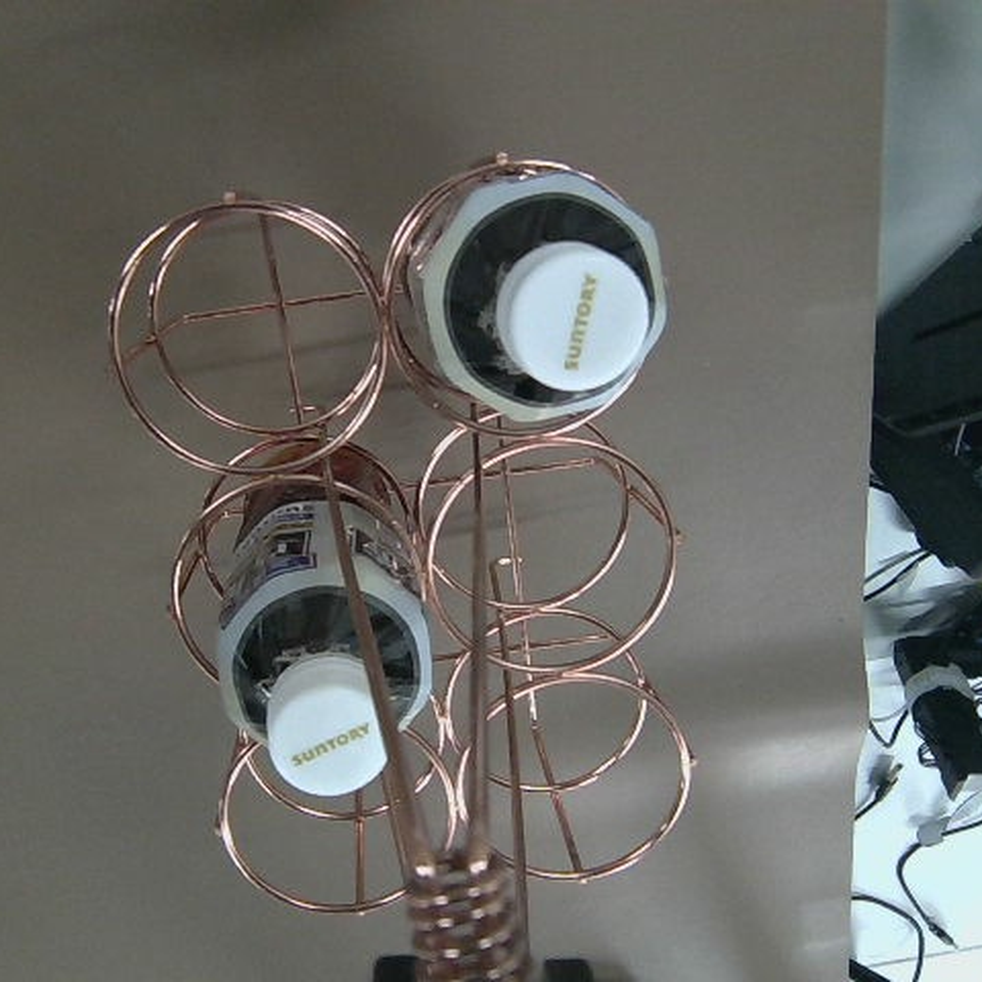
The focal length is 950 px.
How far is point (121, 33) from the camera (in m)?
0.400
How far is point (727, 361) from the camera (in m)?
0.473
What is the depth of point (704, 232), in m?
0.448
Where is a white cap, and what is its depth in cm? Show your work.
Location: (571, 305)
Edge pixels: (504, 282), (640, 350)
Size in pixels = √((640 - 504)² + (350 - 282)²) = 152 px
Real size ≈ 3.8 cm
Depth = focal length × real size / size in pixels = 950 × 3.8 / 152 = 23.8 cm
